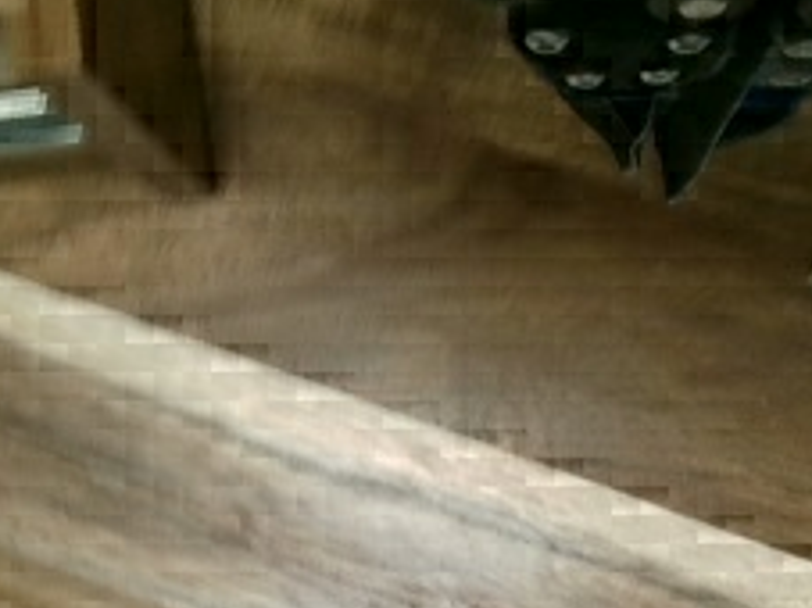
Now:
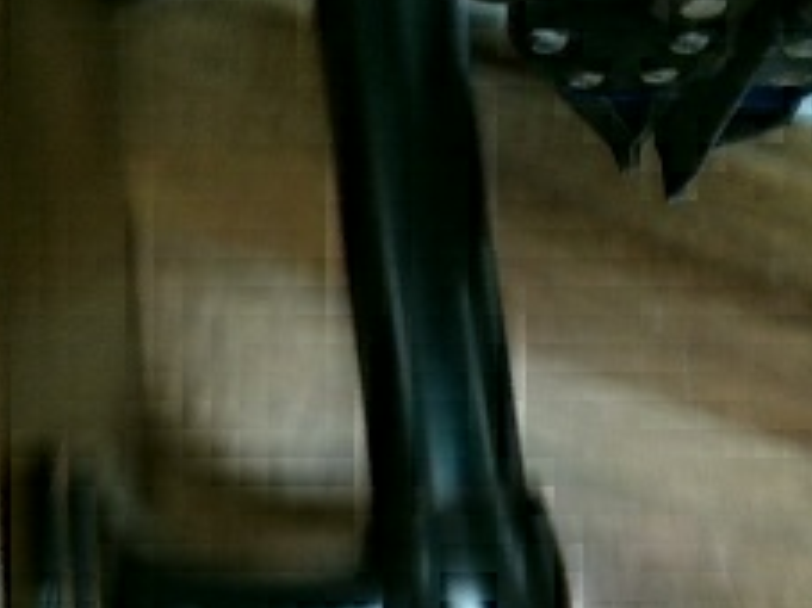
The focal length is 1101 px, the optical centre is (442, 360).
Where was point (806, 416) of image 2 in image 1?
out of view
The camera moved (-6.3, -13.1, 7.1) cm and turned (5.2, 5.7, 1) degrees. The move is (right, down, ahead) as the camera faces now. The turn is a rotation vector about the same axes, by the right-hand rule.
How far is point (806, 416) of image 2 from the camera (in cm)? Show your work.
In image 1: out of view, so can't triangulate
Depth ≈ 22.2 cm
